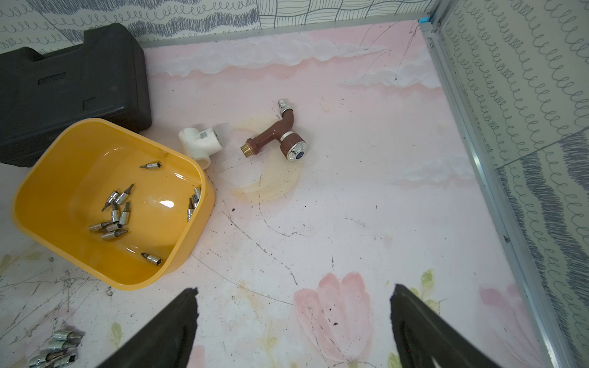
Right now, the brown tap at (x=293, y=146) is 23.8 centimeters from the gripper tips.
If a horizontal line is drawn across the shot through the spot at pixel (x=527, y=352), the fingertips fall above it.
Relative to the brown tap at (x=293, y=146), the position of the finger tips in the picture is lower.
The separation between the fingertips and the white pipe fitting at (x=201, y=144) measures 28.6 centimeters.
